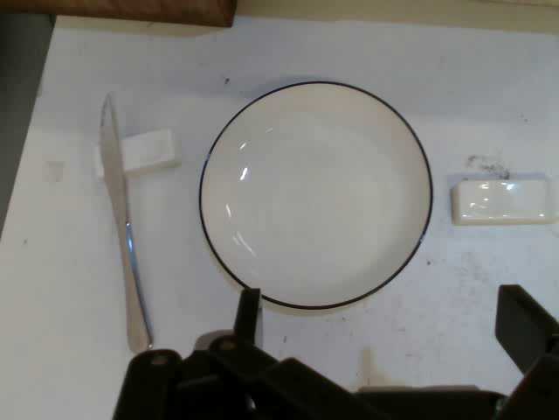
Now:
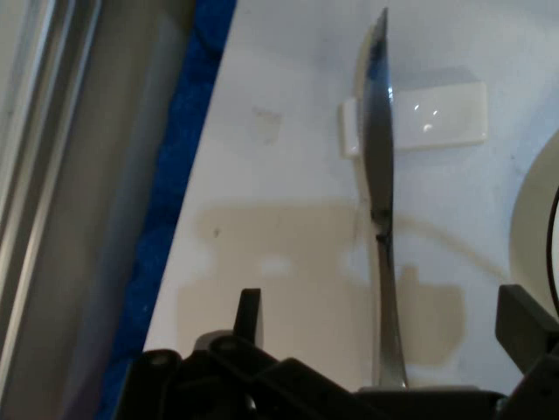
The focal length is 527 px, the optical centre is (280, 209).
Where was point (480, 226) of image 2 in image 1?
[182, 213]
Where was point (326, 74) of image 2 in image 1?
[89, 136]
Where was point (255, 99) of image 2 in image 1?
[47, 155]
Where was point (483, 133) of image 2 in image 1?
[171, 156]
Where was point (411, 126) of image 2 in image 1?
[132, 157]
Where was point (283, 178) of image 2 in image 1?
[65, 202]
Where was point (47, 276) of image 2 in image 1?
out of view
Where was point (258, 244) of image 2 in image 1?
[49, 247]
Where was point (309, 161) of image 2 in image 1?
[81, 189]
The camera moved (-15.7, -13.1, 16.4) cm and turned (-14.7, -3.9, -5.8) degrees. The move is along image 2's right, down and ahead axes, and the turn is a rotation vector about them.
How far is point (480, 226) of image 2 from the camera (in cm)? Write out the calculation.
Same point in image 1: (182, 213)
Lens distortion: small
Corrected for the turn = (182, 213) rotated by (14.7, 3.9, 5.8) degrees = (223, 67)
Parallax in x = 223 − 480 = -257 px
Pixels from centre = 223 − 280 = -57 px
Depth = (focal length × move right − pixels from centre × move ahead) / parallax = (527 × (-15.7) − (-57) × 16.4) / (-257) = (-8273.9 − (-934.8)) / (-257) = -7339.1 / (-257) = 28.6 cm
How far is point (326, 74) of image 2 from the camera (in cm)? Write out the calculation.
Same point in image 1: (89, 136)
Lens distortion: small
Corrected for the turn = (89, 136) rotated by (14.7, 3.9, 5.8) degrees = (132, -25)
Parallax in x = 132 − 326 = -194 px
Pixels from centre = 132 − 280 = -148 px
Depth = (focal length × move right − pixels from centre × move ahead) / parallax = (527 × (-15.7) − (-148) × 16.4) / (-194) = (-8273.9 − (-2427.2)) / (-194) = -5846.7 / (-194) = 30.1 cm
